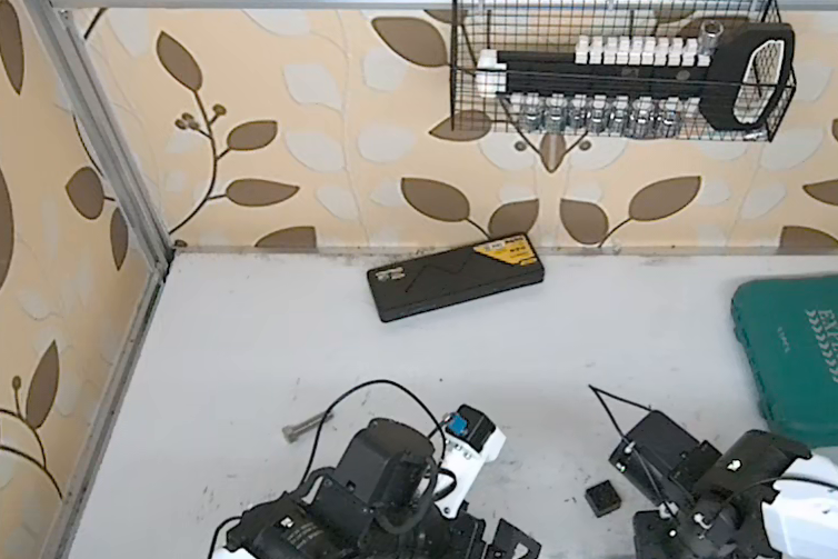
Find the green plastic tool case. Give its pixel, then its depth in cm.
(825, 357), 104.0 cm
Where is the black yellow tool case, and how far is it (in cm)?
(420, 282), 116.9 cm
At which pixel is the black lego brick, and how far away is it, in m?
(601, 500), 0.950 m
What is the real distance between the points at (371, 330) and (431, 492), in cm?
47.0
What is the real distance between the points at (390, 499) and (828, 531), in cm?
31.1
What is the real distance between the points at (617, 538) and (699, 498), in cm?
35.1
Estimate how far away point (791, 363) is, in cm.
104.1
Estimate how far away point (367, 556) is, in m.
0.60
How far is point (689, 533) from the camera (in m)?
0.68
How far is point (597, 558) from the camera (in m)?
0.93
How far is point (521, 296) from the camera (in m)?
1.18
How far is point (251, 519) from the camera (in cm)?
57.6
